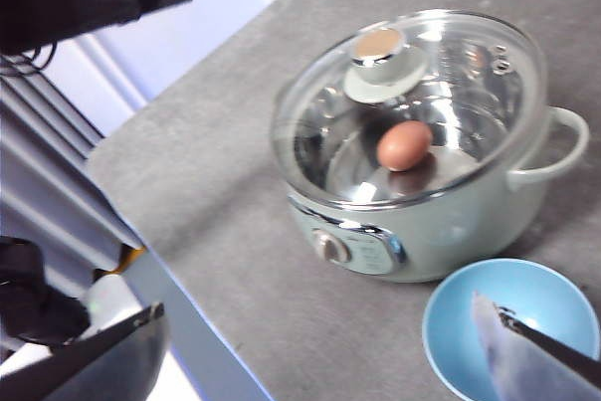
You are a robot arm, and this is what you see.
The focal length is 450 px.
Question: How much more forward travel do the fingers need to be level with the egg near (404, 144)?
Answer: about 31.7 centimeters

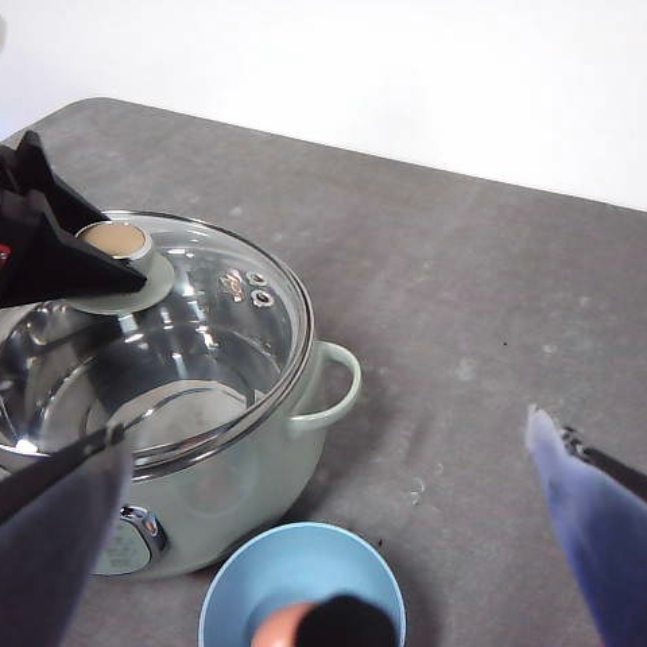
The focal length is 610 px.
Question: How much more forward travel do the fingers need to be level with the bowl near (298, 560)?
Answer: about 20.8 centimeters

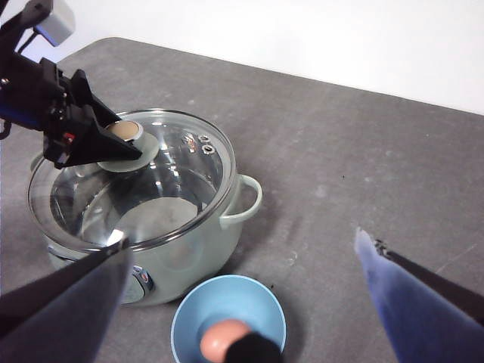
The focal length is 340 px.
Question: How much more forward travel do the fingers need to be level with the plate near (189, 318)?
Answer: about 18.8 centimeters

